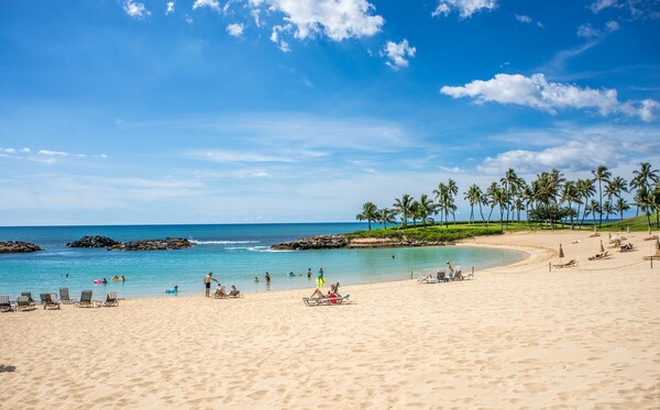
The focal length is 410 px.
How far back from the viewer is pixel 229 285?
37.2 metres

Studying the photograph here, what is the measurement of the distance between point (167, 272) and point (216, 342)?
39.2 meters

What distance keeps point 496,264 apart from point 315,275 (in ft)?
66.0

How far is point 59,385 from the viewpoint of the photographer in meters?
9.50

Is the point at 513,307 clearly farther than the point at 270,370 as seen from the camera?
Yes

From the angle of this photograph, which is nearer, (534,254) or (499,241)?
(534,254)

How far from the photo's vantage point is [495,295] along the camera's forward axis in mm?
19000

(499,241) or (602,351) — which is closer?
(602,351)

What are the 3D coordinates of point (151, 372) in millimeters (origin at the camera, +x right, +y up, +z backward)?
(-4481, -4191, -10250)

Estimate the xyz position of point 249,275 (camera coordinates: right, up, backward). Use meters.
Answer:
(-8.62, -7.51, -43.59)

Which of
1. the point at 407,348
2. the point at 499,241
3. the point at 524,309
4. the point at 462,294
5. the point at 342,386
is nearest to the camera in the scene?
the point at 342,386

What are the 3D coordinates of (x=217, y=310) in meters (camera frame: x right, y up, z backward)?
(-5.58, -5.23, -20.23)

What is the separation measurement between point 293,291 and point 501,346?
67.4ft

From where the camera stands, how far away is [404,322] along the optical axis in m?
14.2

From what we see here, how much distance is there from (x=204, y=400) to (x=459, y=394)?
16.4 ft

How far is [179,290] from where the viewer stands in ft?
111

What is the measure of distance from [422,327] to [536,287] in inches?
400

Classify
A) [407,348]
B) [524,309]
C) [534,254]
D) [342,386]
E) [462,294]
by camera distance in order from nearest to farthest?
[342,386]
[407,348]
[524,309]
[462,294]
[534,254]

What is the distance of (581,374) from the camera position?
8234mm

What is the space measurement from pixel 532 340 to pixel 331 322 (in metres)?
6.93

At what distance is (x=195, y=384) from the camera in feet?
30.2

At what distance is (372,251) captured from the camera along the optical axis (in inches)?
3086

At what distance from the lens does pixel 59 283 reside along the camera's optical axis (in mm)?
40531
